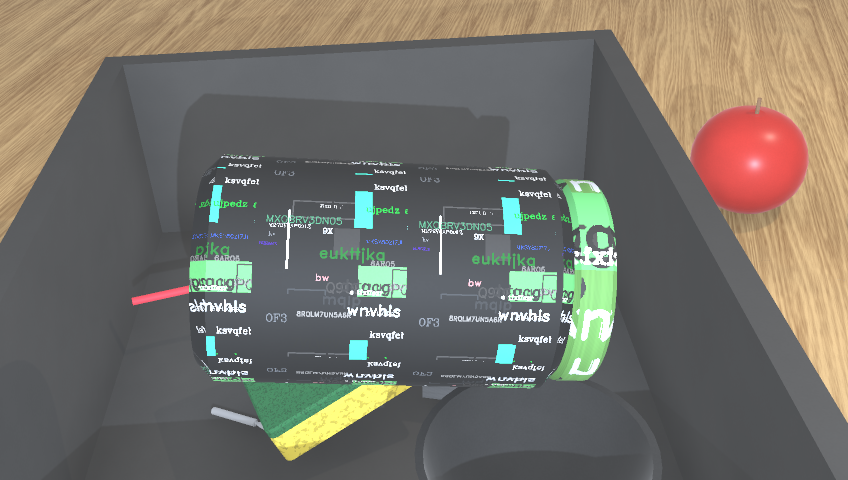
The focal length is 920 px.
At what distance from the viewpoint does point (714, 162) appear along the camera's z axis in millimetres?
567

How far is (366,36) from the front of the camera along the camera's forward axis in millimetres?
866

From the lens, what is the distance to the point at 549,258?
1.005 ft

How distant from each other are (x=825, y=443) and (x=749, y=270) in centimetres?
8.8

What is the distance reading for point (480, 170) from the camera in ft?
1.08

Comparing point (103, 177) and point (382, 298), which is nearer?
point (382, 298)

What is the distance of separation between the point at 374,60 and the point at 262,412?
0.752ft

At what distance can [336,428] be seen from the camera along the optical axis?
1.345 feet

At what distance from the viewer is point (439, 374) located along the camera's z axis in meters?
0.32

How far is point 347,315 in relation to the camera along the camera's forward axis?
301 millimetres

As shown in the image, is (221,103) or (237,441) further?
(221,103)

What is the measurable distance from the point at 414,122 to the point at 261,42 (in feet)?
1.16

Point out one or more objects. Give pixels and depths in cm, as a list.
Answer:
- jar (398, 274): 30.1 cm

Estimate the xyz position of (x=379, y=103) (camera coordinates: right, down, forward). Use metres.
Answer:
(-0.027, -0.082, 0.553)

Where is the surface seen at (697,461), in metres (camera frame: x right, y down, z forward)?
(0.117, 0.095, 0.393)

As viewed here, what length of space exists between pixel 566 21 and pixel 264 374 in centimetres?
64.8

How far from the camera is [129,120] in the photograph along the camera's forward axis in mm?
537

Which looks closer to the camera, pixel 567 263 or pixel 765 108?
pixel 567 263
